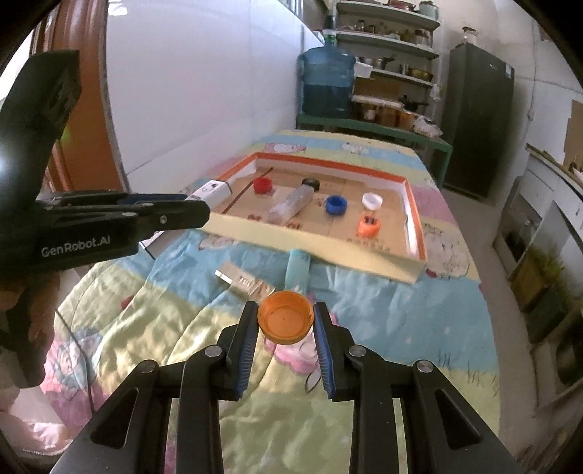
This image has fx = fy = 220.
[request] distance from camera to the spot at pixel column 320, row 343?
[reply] The z-distance from the camera to the spot at pixel column 320, row 343 is 8.7 cm.
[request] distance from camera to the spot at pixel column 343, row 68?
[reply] The z-distance from the camera to the spot at pixel column 343, row 68 is 79.5 cm.
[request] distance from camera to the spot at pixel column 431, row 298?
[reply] The z-distance from the camera to the spot at pixel column 431, row 298 is 19.9 cm.
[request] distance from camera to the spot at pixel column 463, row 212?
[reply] The z-distance from the camera to the spot at pixel column 463, row 212 is 137.0 cm.
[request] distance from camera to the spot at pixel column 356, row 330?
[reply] The z-distance from the camera to the spot at pixel column 356, row 330 is 17.7 cm.
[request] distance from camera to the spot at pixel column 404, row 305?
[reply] The z-distance from the camera to the spot at pixel column 404, row 305 is 19.4 cm.
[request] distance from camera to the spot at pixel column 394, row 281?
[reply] From the viewpoint of this photo, the spot at pixel column 394, row 281 is 21.7 cm away.
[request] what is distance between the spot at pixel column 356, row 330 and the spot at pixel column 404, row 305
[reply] Taking depth into account, the spot at pixel column 356, row 330 and the spot at pixel column 404, row 305 are 6.0 cm apart.
